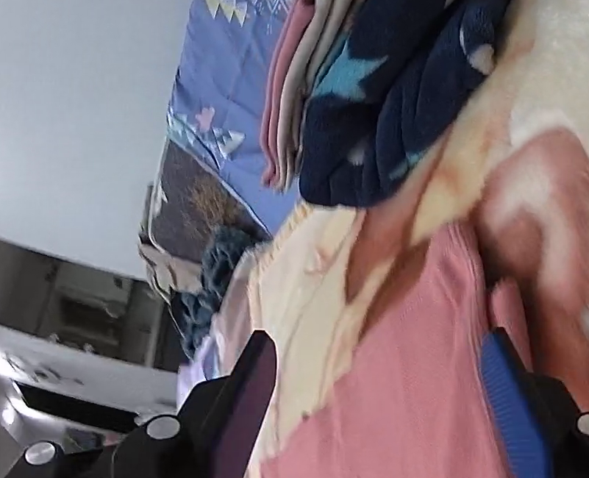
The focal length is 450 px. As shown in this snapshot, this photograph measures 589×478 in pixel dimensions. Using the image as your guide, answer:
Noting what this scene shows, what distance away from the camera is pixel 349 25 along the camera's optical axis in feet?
0.799

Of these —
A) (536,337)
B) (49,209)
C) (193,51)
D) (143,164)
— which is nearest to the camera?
(536,337)

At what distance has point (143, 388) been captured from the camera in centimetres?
321.3

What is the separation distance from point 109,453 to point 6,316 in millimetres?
4336

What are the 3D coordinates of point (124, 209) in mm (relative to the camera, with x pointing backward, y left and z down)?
(-1794, 717, -117)

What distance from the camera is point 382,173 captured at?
32.4 centimetres

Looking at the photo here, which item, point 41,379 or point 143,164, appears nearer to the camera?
point 143,164

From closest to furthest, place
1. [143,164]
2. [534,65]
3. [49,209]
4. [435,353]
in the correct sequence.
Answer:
[534,65]
[435,353]
[143,164]
[49,209]

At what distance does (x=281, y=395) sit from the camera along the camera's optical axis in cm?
50.9

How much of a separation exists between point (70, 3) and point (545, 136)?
4.759 ft

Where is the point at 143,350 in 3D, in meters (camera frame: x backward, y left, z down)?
(-3.778, 1.374, 0.977)

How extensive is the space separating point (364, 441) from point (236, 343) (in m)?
0.668

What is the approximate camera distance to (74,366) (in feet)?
10.007

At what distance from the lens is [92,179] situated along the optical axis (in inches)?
66.13

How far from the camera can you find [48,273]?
386.9cm

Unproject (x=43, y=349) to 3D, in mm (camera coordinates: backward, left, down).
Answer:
(-2922, 1906, 814)

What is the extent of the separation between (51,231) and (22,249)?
231.2 centimetres

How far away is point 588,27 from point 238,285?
90.2 centimetres

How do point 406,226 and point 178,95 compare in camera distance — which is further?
point 178,95

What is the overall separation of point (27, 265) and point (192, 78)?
359.4 cm

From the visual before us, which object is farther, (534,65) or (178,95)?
(178,95)

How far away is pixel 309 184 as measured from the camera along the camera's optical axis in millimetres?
355

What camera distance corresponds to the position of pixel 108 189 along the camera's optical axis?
1.716 m
